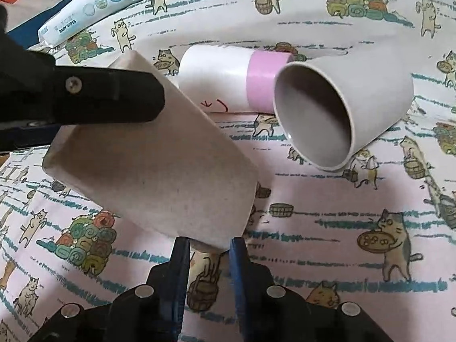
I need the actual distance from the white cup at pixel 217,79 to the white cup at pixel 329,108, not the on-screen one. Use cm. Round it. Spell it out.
eleven centimetres

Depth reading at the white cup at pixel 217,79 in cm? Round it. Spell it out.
twenty-two centimetres

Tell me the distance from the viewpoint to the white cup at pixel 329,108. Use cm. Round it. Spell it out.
twenty centimetres

